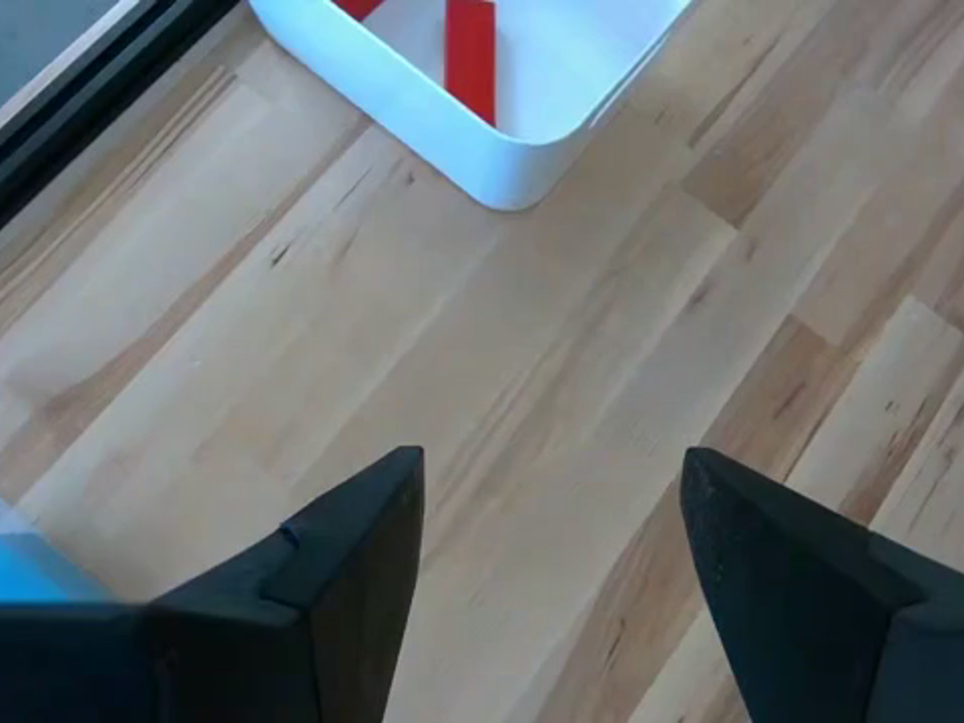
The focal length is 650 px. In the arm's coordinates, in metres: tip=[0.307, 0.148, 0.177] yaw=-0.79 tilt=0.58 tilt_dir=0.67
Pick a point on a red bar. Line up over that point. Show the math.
Red bar: pixel (474, 51)
Where the gripper would land: (499, 504)
Error right in the picture ≈ -0.012 m
Error up in the picture ≈ 0.218 m
Picture right, in the arm's axes = (cos(yaw), sin(yaw)) = (cos(-0.79), sin(-0.79)) = (0.704, -0.710)
Picture up, in the arm's axes = (-sin(yaw), cos(yaw)) = (0.710, 0.704)
Move = error right × picture right + error up × picture up = -0.012 × (0.704, -0.710) + 0.218 × (0.710, 0.704) = (0.146, 0.162) m
Target = tip + move = (0.307, 0.148) + (0.146, 0.162) = (0.453, 0.310) m
Distance to move = √(0.146² + 0.162²) = 0.218 m
Lined up to begin with (within 0.02 m)? 0.218 ≥ 0.02, so no
